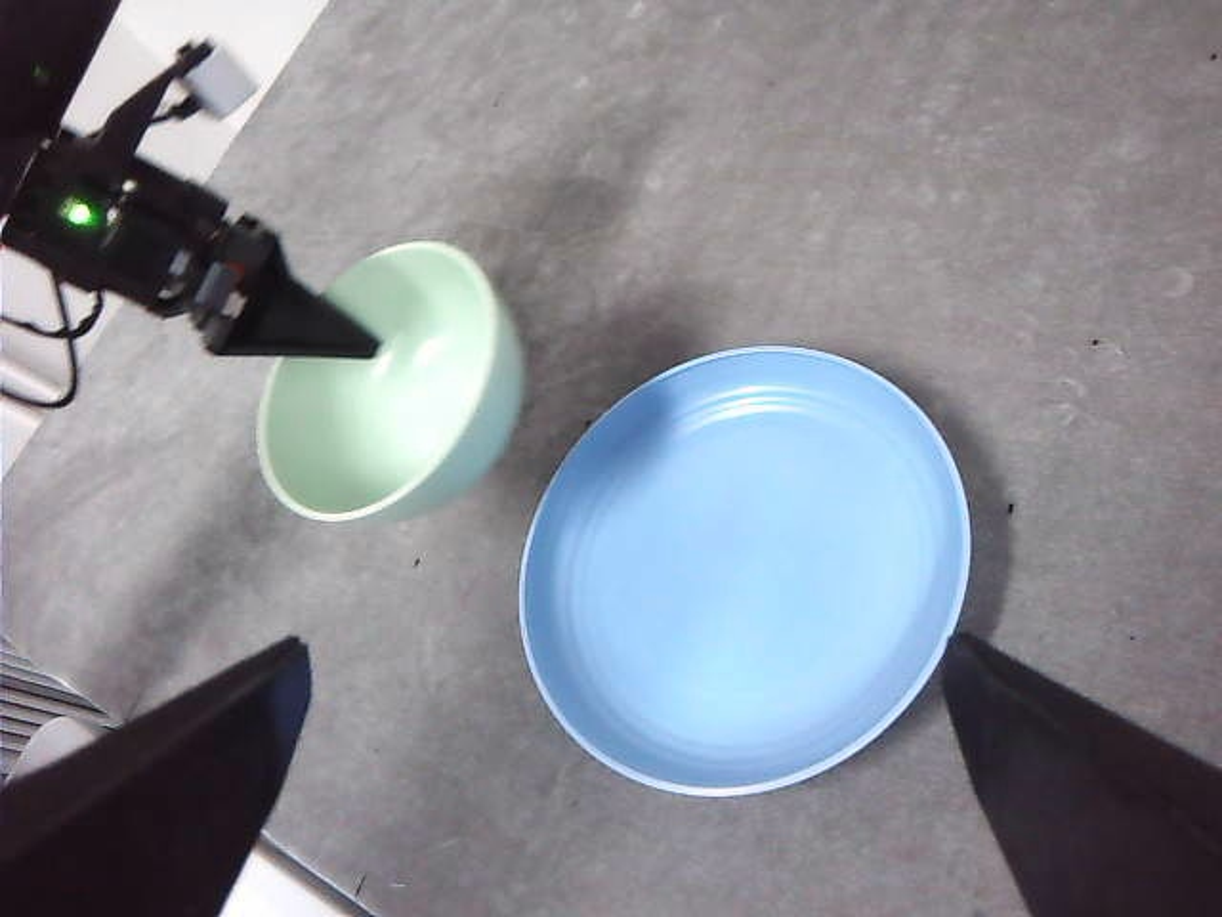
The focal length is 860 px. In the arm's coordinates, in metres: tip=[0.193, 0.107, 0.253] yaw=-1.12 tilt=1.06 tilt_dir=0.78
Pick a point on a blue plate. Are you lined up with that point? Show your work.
Blue plate: pixel (745, 564)
Spot straight below the gripper: (959, 890)
Error right in the image: about -0.060 m
Error up in the image: about 0.129 m
Image right, in the arm's axes = (cos(yaw), sin(yaw)) = (cos(-1.12), sin(-1.12)) = (0.436, -0.900)
Image up, in the arm's axes = (-sin(yaw), cos(yaw)) = (0.900, 0.436)
Move = error right * image right + error up * image up = -0.060 * (0.436, -0.900) + 0.129 * (0.900, 0.436) = (0.090, 0.110) m
Goal = tip + move = (0.193, 0.107) + (0.090, 0.110) = (0.283, 0.217) m
Distance to move = sqrt(0.090^2 + 0.110^2) = 0.142 m
Lined up (within 0.02 m)? 0.142 >= 0.02, so no
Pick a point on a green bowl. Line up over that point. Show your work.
Green bowl: pixel (379, 438)
Spot straight below the gripper: (959, 890)
Error right in the image: about -0.215 m
Error up in the image: about 0.198 m
Image right, in the arm's axes = (cos(yaw), sin(yaw)) = (cos(-1.12), sin(-1.12)) = (0.436, -0.900)
Image up, in the arm's axes = (-sin(yaw), cos(yaw)) = (0.900, 0.436)
Move = error right * image right + error up * image up = -0.215 * (0.436, -0.900) + 0.198 * (0.900, 0.436) = (0.084, 0.280) m
Goal = tip + move = (0.193, 0.107) + (0.084, 0.280) = (0.277, 0.387) m
Distance to move = sqrt(0.084^2 + 0.280^2) = 0.292 m
Lined up to begin with (within 0.02 m)? 0.292 >= 0.02, so no
